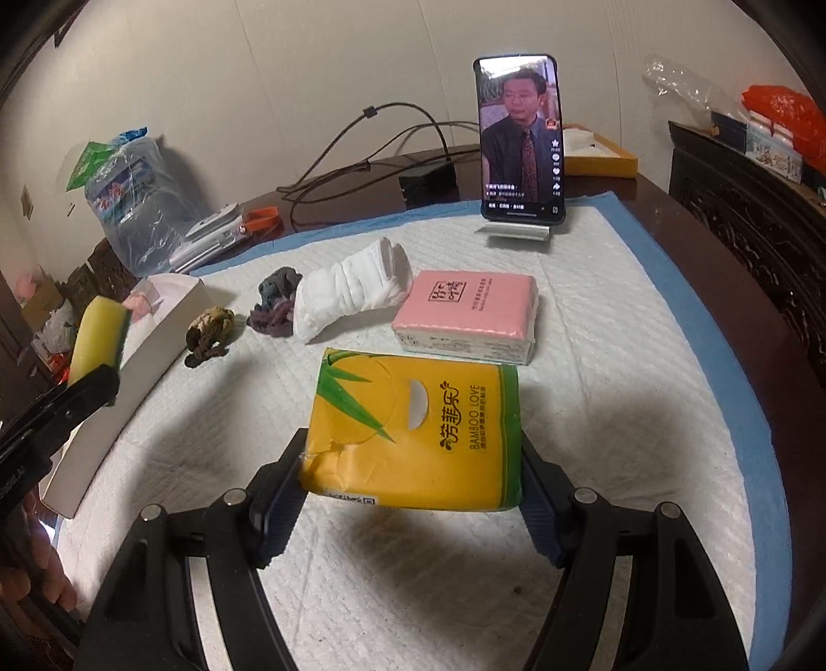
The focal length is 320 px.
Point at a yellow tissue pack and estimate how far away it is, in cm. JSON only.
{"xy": [402, 432], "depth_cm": 9.7}
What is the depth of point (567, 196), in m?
0.29
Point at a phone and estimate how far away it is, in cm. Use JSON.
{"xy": [517, 92], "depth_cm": 18.9}
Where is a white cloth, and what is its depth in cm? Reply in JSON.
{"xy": [374, 278], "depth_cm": 17.6}
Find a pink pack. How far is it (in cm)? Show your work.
Position in the image: (457, 313)
Opposite edges: (400, 308), (534, 320)
Size in pixels = sqrt((534 - 400)^2 + (320 - 308)^2) = 135 px
Physical size: about 7.2 cm
Depth = focal length * physical size / size in pixels = 320 * 7.2 / 135 = 17.1 cm
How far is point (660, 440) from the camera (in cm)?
11.0
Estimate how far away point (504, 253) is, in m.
0.24
